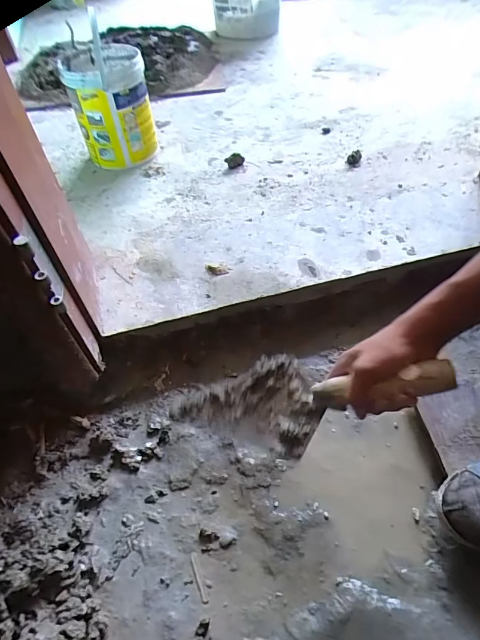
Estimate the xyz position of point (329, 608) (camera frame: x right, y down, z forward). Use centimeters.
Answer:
(10.0, 32.1, 43.6)

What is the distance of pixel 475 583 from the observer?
0.431 metres

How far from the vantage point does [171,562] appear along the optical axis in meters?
0.477

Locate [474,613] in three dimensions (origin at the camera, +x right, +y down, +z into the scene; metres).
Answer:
(0.253, 0.317, 0.423)

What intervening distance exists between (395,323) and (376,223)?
1.325 feet

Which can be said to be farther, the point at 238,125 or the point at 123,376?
the point at 238,125

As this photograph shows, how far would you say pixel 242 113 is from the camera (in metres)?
1.090

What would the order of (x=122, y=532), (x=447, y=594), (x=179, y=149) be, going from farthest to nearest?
(x=179, y=149)
(x=122, y=532)
(x=447, y=594)

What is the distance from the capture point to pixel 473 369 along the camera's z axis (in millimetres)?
623

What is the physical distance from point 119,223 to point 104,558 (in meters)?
0.591

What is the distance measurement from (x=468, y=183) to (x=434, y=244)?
24.3cm

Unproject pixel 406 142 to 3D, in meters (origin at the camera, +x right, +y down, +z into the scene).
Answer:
(0.407, -0.433, 0.957)

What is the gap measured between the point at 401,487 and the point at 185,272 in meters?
0.467

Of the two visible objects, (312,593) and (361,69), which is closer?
(312,593)

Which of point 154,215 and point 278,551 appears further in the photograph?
point 154,215

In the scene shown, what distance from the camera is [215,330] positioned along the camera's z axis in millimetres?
652

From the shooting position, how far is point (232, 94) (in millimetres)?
1174

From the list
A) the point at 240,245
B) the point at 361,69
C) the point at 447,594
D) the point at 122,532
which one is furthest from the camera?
the point at 361,69

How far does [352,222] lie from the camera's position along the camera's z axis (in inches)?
29.75

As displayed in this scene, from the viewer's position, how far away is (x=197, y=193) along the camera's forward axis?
0.849m

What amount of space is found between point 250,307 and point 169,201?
1.124 feet

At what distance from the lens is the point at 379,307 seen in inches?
28.04

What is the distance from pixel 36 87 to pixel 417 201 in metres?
1.210
